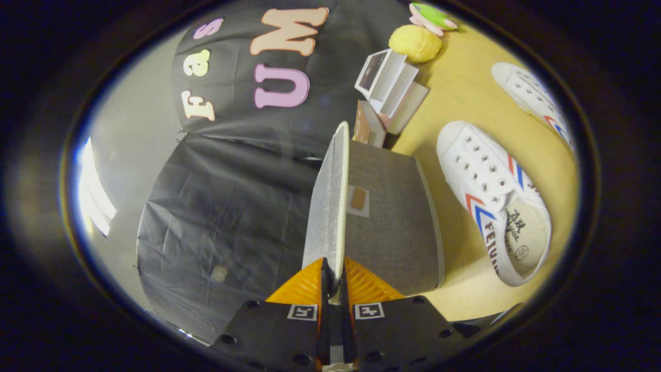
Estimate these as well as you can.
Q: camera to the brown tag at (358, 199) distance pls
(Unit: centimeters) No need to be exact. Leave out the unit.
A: 20
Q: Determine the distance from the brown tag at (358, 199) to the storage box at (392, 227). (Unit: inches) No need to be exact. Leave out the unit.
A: 2
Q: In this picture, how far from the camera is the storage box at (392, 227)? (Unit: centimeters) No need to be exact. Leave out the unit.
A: 19
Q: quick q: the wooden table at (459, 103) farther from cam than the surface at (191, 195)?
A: Nope
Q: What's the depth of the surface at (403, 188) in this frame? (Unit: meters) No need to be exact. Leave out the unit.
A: 0.23
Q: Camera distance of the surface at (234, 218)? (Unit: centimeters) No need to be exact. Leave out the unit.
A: 80
